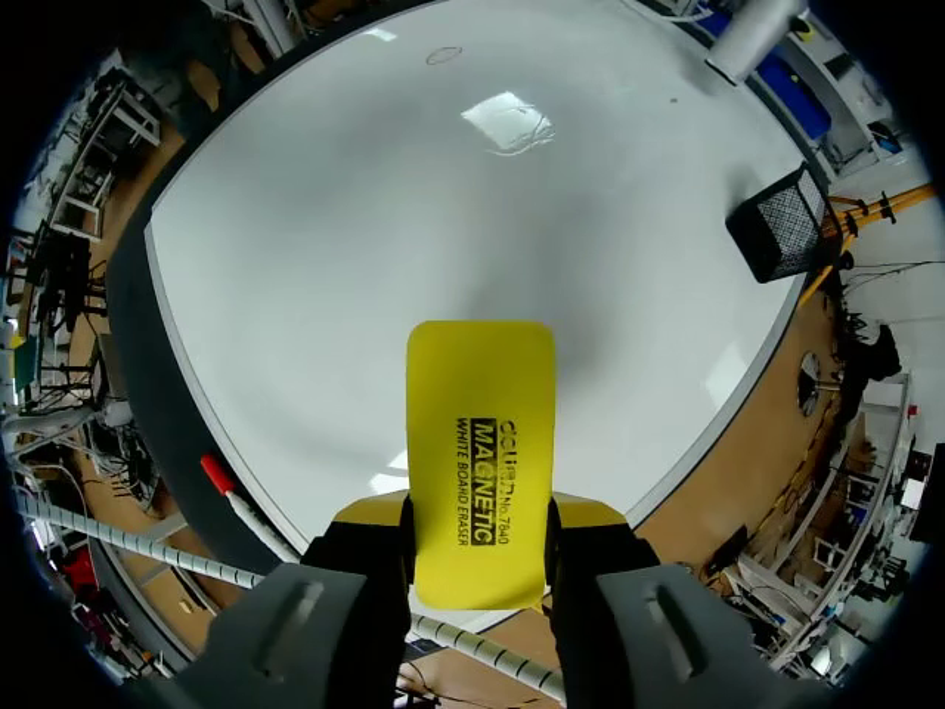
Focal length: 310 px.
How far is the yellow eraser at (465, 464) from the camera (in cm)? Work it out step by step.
True size ≈ 4.3 cm
Edge pixels: (409, 464), (551, 464)
Apparent size = 551 − 409 = 142 px
Distance from the camera = focal length × true size ÷ apparent size = 310 × 4.3 ÷ 142 = 9.4 cm
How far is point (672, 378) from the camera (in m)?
0.199
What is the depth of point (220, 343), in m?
0.189
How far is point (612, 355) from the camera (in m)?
0.197
